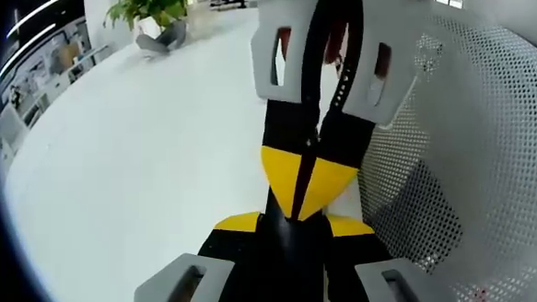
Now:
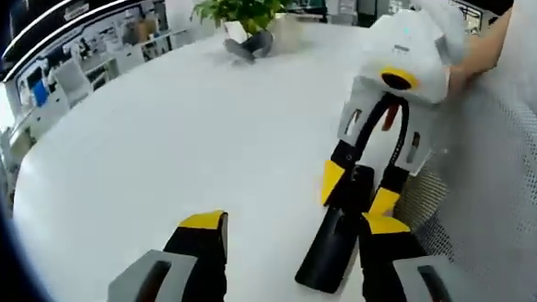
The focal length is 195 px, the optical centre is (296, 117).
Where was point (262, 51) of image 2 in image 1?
[177, 42]
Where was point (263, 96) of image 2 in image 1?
[179, 82]
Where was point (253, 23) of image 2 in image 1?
[166, 15]
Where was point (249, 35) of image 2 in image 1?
[162, 28]
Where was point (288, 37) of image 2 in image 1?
[203, 23]
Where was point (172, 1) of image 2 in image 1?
[93, 18]
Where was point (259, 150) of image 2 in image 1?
[176, 139]
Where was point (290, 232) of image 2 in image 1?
hidden
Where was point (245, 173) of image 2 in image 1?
[163, 170]
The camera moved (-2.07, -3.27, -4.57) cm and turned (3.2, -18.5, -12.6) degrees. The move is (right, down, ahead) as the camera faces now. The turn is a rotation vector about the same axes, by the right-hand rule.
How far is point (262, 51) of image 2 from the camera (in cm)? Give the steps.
Match in image 1: (177, 42)
Lens distortion: too large to triangulate
Depth by eye: about 62.5 cm
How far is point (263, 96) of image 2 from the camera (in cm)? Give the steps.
Match in image 1: (179, 82)
Lens distortion: too large to triangulate
Depth by eye: about 39.8 cm
